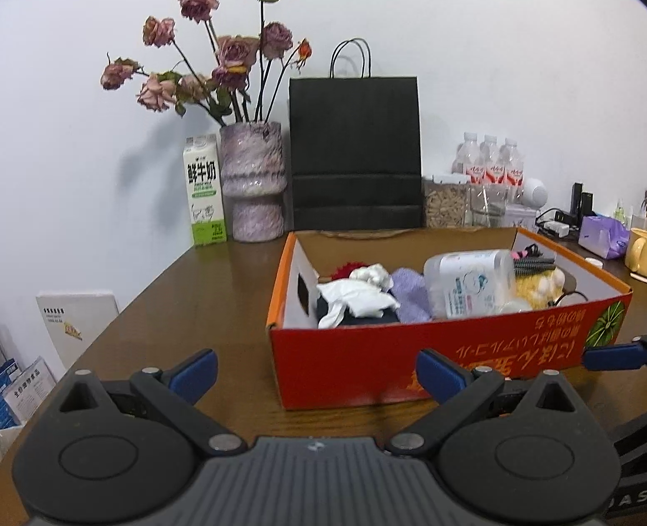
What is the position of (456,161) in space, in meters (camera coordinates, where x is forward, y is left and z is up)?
(0.684, -0.323, 0.250)

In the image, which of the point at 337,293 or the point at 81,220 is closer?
the point at 337,293

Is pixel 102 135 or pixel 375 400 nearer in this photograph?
pixel 375 400

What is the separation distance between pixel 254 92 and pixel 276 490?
0.69 m

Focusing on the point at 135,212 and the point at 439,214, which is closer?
the point at 439,214

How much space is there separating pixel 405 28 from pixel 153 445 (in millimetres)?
833

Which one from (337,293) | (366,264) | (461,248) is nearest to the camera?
(337,293)

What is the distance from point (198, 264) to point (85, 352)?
11.00 inches

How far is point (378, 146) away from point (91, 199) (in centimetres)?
77.7

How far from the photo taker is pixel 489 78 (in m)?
0.61

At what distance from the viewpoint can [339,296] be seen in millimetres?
253

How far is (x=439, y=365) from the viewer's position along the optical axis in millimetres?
115

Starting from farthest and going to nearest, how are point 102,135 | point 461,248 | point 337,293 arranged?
point 102,135 → point 461,248 → point 337,293

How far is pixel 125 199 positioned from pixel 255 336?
65.6 centimetres

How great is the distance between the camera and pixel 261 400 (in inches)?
8.59

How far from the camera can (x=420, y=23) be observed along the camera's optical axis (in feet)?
1.86

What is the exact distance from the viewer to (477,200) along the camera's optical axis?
2.011ft

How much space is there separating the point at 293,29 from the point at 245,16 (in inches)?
4.97

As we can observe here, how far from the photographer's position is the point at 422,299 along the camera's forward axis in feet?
1.09

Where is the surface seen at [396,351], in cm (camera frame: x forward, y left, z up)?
(18.4, -4.5, -5.4)

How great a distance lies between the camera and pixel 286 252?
31.4 centimetres

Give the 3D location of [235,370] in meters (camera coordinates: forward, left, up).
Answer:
(0.252, 0.077, -0.093)

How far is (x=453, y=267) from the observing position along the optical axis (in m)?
0.27
